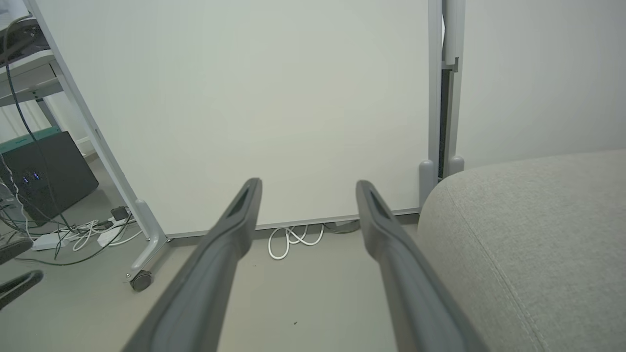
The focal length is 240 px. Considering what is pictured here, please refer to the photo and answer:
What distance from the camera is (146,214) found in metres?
0.86

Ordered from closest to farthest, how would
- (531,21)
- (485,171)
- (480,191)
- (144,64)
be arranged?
(480,191), (485,171), (531,21), (144,64)

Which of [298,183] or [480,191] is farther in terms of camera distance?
[298,183]

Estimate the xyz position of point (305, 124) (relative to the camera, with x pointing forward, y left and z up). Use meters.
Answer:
(0.663, 0.013, 0.141)

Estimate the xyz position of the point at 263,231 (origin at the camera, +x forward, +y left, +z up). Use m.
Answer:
(0.942, 0.185, -0.220)

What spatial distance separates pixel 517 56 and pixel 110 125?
111.4 centimetres

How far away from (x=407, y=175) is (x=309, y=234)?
394 millimetres

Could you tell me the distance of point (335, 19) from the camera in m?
0.54

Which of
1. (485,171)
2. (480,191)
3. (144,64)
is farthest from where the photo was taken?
(144,64)

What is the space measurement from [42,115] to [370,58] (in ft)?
8.92

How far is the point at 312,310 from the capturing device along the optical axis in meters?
0.61

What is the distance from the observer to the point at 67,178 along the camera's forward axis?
1.65 meters

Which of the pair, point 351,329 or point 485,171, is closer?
point 485,171

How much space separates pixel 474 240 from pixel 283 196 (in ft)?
1.87

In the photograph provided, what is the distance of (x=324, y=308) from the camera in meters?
0.61

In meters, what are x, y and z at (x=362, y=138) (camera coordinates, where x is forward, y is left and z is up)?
(0.667, -0.144, 0.102)

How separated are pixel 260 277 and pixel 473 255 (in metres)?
0.61

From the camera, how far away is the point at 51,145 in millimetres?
1553

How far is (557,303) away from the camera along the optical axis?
0.629 feet

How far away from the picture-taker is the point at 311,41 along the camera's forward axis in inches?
22.23

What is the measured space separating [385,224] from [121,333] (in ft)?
2.97

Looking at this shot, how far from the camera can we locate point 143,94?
0.66 metres

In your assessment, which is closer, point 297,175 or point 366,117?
point 366,117
